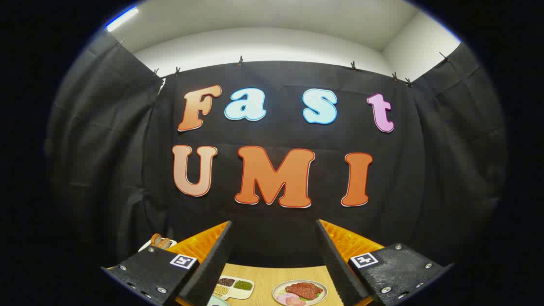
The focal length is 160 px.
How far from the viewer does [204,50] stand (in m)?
1.144

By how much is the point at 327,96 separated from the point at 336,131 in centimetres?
24.1

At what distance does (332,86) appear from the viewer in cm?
80.8

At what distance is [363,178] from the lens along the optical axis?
70.4cm

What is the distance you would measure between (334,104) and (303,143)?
1.033ft

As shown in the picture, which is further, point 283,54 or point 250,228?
point 283,54

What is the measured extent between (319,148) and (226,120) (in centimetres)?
51.4

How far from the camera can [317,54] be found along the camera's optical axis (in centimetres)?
113.2

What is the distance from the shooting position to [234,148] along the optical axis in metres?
0.795

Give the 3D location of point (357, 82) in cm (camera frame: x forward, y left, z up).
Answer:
(80.0, -52.5, 51.2)

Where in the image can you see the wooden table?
[262,296]

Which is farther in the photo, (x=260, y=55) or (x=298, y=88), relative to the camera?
(x=260, y=55)

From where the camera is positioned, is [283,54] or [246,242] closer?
[246,242]

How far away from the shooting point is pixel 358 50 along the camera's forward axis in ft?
3.912

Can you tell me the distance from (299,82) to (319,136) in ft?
1.269

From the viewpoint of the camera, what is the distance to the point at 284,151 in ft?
2.514

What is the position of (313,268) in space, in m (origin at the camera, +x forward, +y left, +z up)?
(0.573, -0.205, -0.664)

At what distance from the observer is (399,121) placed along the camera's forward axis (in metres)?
0.733
